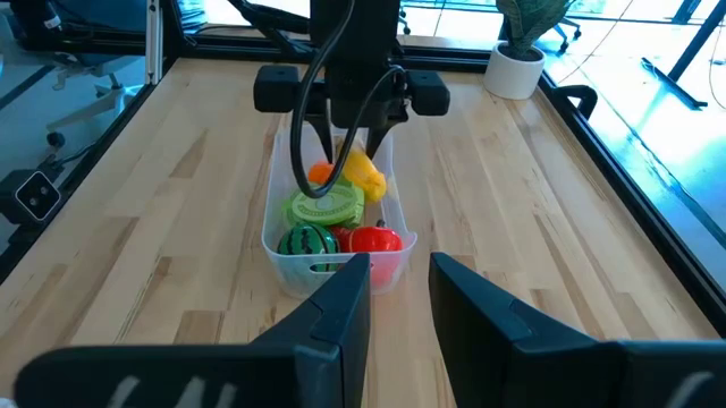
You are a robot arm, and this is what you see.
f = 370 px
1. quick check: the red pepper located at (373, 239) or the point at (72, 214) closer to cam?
the red pepper located at (373, 239)
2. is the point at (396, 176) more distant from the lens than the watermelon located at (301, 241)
yep
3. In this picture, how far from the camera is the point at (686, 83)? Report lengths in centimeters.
approx. 256 cm
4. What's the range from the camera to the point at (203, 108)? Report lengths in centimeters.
approx. 57 cm
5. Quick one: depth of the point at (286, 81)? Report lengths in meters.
approx. 0.32 m
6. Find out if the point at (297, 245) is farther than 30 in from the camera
nope
